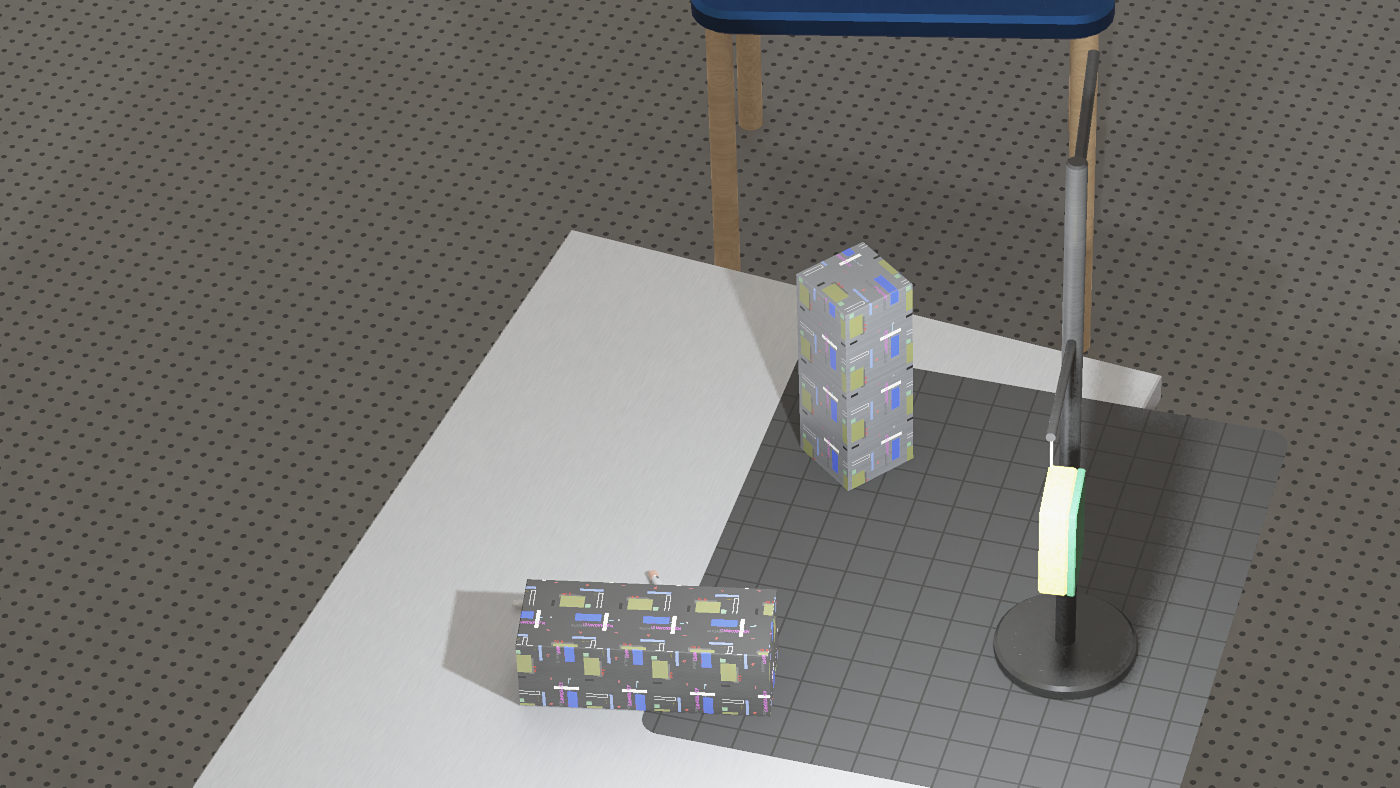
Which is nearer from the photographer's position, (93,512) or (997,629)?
(997,629)

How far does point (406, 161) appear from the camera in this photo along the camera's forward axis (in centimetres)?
553.2

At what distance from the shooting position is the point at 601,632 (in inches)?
153.35

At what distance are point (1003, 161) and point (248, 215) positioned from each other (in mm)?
863

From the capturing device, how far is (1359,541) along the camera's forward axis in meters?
5.008

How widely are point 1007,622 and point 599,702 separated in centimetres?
34.5

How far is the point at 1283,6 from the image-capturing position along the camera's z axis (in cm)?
569.7

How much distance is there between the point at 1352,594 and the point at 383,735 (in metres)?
1.393

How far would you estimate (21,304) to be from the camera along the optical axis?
211.17 inches

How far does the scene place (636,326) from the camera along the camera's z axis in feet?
14.055

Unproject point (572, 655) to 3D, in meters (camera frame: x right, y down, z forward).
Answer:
(-0.103, 0.212, 3.889)

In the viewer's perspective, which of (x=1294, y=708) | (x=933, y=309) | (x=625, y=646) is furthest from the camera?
(x=933, y=309)

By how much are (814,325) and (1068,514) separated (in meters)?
0.489

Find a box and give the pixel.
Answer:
(647, 647)

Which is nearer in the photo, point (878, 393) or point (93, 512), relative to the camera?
point (878, 393)

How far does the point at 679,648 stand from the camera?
387.8cm

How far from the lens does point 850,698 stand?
392.7 centimetres

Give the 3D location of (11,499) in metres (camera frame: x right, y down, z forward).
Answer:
(-0.734, 0.112, 5.124)
